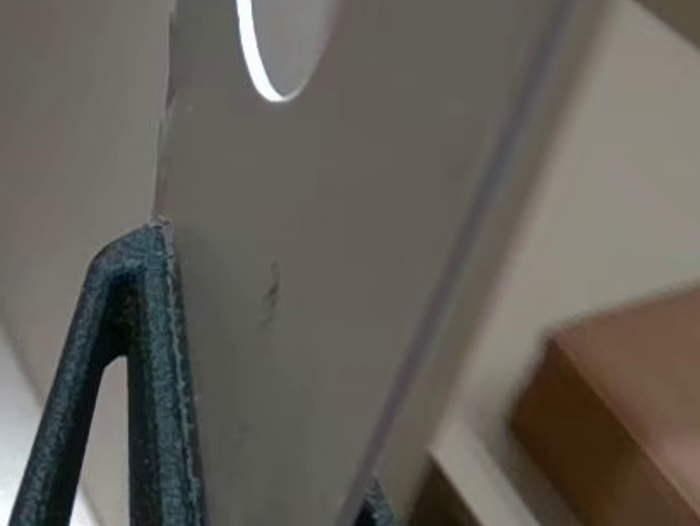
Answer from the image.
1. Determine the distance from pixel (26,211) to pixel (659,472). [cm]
67.8
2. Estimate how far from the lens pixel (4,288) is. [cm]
123.6
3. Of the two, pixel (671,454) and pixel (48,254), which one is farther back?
pixel (48,254)
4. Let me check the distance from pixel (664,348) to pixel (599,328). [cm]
3.5
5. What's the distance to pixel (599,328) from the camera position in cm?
69.2
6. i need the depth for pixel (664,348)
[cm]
68.3
